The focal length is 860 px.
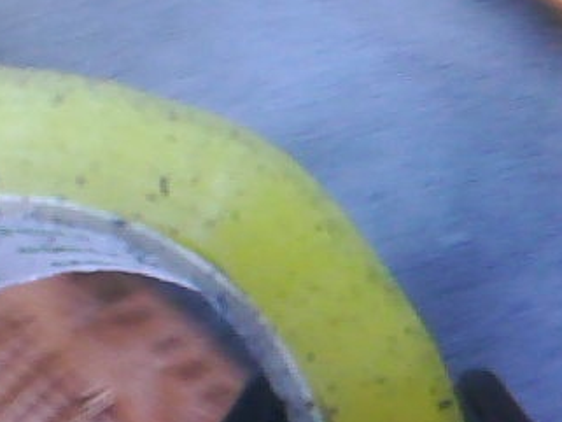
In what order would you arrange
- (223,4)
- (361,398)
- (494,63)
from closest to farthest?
(361,398), (494,63), (223,4)

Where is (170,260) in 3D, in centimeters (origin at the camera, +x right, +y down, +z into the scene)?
(-1.2, 0.5, 9.5)

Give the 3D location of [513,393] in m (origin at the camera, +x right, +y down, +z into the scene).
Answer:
(0.074, 0.058, 0.269)

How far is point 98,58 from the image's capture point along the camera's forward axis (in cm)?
34.8

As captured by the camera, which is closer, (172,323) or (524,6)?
(172,323)

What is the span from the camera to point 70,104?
0.322ft

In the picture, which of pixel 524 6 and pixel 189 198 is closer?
pixel 189 198

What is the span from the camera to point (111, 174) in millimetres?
96

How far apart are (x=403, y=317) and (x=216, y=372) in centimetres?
13.2

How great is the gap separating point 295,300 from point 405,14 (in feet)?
0.823

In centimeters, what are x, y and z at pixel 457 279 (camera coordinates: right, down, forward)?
(5.9, 2.3, 28.6)

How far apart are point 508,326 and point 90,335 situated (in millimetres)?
131

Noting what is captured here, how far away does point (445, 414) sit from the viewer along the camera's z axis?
0.309ft

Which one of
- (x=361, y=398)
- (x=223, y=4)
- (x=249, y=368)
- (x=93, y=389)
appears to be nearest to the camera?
(x=361, y=398)

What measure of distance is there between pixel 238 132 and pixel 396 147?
213 mm

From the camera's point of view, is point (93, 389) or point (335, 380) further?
point (93, 389)

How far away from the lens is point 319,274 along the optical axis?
0.096 m

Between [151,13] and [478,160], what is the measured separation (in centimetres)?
14.4

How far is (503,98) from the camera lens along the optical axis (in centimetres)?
30.5

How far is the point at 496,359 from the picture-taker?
274 mm

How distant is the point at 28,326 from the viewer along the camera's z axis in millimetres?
294

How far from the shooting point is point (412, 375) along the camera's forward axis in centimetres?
9.5
